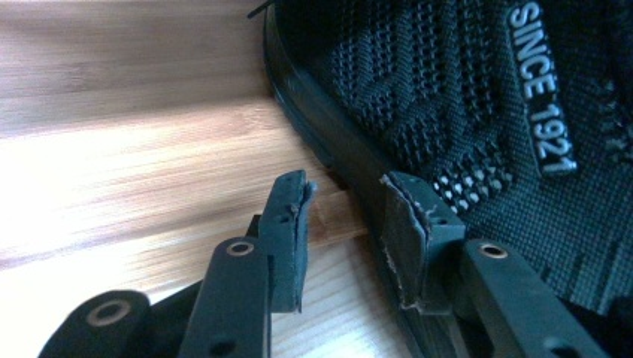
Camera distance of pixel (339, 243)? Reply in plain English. The camera is 14.7 cm from pixel (339, 243).
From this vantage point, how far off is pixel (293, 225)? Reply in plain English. I'd estimate 8.0 cm.
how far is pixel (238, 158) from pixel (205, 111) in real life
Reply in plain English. I get 3.3 cm.
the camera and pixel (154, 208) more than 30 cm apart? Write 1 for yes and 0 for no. 0
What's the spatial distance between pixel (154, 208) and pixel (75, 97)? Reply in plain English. Roughly 7.2 cm in a straight line.
